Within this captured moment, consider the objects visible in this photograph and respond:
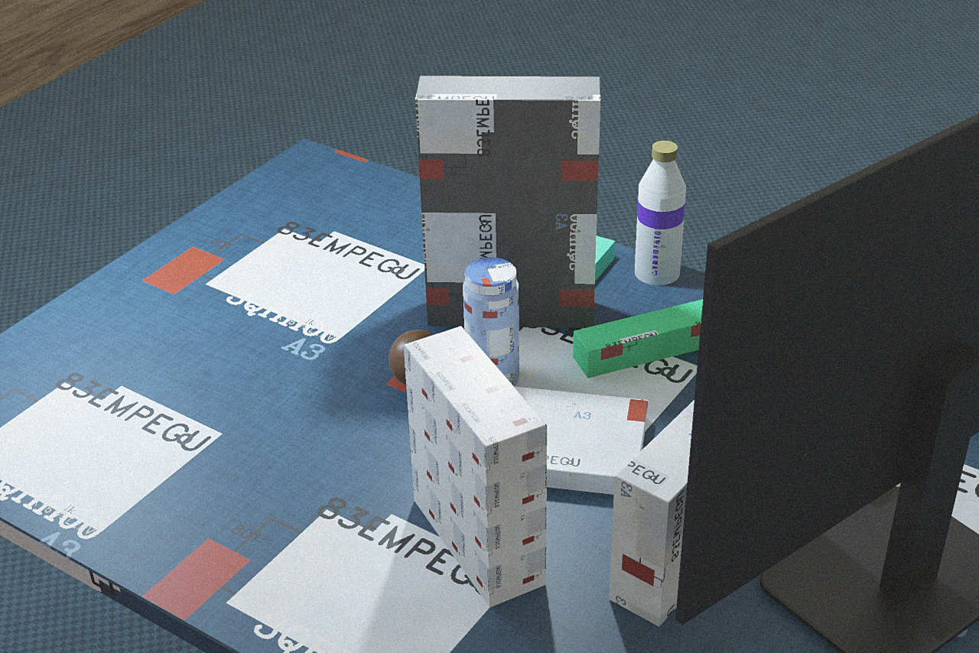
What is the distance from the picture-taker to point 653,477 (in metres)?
1.282

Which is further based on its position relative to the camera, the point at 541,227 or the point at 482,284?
the point at 541,227

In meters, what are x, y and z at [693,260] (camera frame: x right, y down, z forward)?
(0.446, -0.145, 3.134)

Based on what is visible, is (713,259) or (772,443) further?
(772,443)

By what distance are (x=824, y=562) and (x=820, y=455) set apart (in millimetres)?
267

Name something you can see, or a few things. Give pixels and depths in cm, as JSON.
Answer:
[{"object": "box", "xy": [638, 339], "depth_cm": 164.9}]

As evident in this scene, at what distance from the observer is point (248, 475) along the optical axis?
5.028ft

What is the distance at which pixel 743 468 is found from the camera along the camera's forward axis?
1103 millimetres

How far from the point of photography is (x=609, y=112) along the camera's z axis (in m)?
3.690

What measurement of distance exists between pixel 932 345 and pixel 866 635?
296 mm

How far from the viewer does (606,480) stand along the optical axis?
4.879 feet

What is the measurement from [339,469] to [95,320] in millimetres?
428

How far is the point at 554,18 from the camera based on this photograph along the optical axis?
415.4cm

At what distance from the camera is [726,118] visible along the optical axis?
3.649 meters

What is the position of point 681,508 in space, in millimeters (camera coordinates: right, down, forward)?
(172, 163, 1284)

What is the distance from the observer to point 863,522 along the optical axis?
1444 mm

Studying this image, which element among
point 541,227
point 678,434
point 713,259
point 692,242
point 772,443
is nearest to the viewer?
point 713,259

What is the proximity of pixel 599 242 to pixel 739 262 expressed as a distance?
86.8 cm
